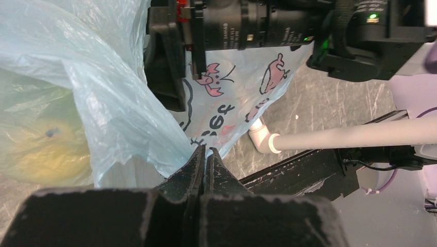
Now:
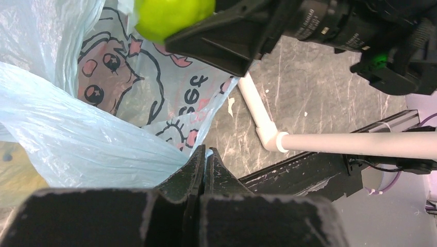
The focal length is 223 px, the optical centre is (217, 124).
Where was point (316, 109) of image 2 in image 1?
[307, 112]
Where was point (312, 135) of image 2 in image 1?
[301, 134]
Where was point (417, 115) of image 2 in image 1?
[407, 114]
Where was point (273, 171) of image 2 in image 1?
[269, 173]
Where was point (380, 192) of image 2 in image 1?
[377, 192]
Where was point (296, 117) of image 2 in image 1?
[287, 120]
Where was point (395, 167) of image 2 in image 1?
[388, 165]
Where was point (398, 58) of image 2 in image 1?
moved
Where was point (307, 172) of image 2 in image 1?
[302, 174]
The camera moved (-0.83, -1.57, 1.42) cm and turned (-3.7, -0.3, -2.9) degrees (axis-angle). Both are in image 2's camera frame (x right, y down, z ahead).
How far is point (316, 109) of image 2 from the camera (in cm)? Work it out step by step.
In image 1: (307, 112)
Lens distortion: small
Without the rotation = (307, 112) rotated by (3.7, 0.3, 2.9) degrees = (310, 102)
Parallax in y = 102 − 109 = -7 px, too small to triangulate
Depth by eye ≈ 46.6 cm
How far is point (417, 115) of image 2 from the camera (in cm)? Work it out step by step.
In image 1: (407, 114)
Lens distortion: small
Without the rotation = (407, 114) rotated by (3.7, 0.3, 2.9) degrees = (410, 109)
Parallax in x = 410 − 417 = -7 px, too small to triangulate
Depth by eye ≈ 67.3 cm
